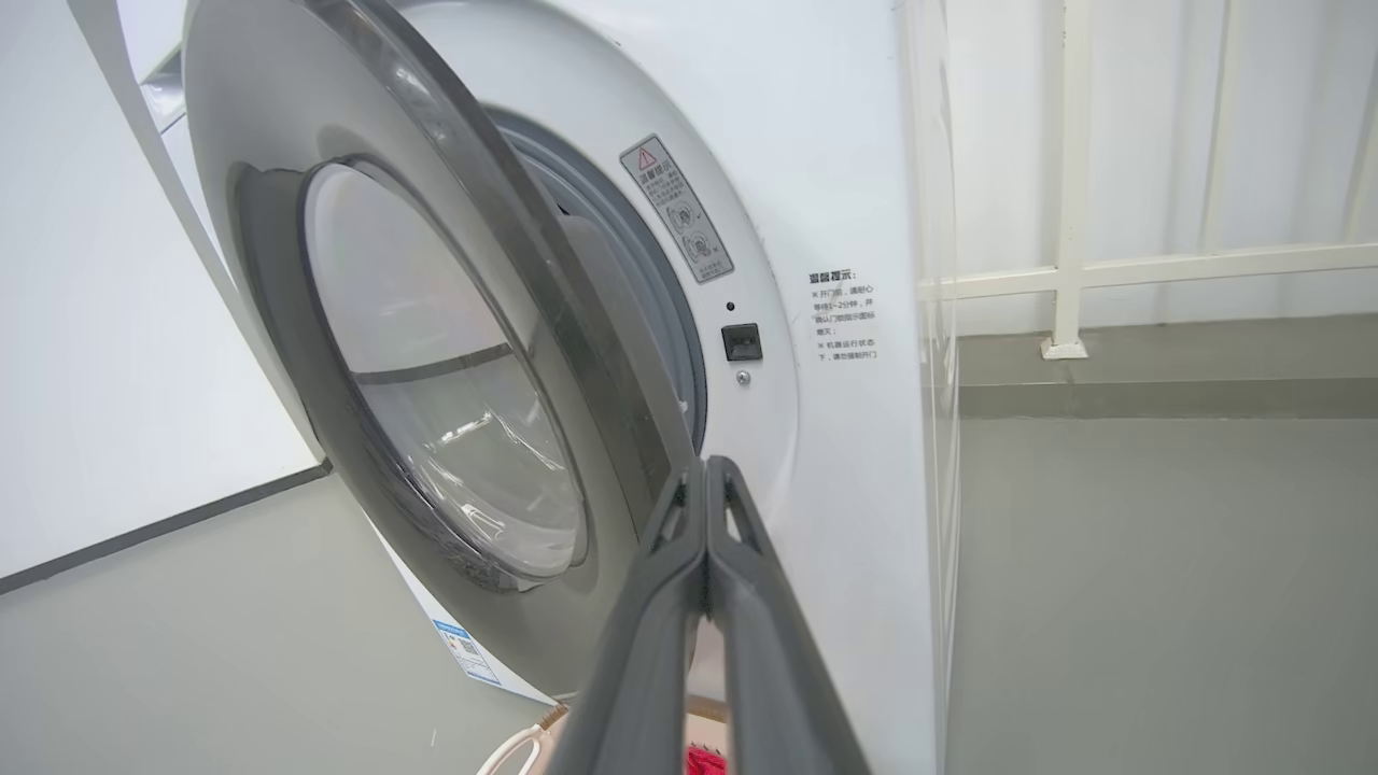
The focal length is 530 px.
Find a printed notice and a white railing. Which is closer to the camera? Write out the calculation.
Printed notice: pixel (648, 163), depth ≈ 30.5 cm
White railing: pixel (1073, 276), depth ≈ 95.6 cm
Comparison: 30.5 < 95.6
Closer to the camera: printed notice
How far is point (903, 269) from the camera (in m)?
0.257
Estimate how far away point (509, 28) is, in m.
0.289
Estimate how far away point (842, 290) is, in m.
0.272
